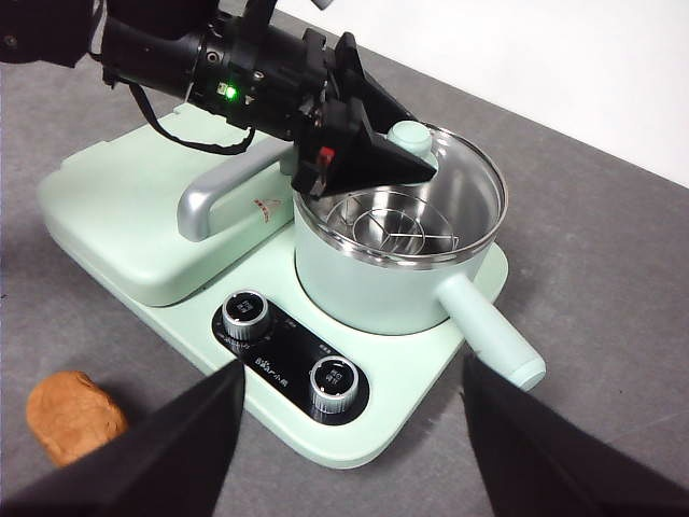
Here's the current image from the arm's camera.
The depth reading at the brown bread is 32.3 cm.
